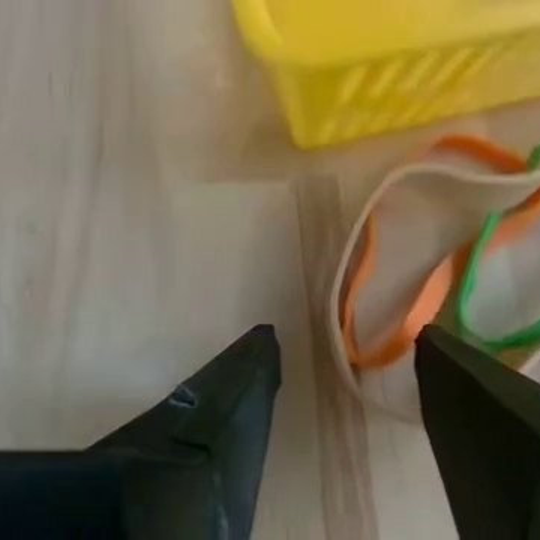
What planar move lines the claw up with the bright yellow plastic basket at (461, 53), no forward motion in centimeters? right 1.7 cm; up 6.1 cm
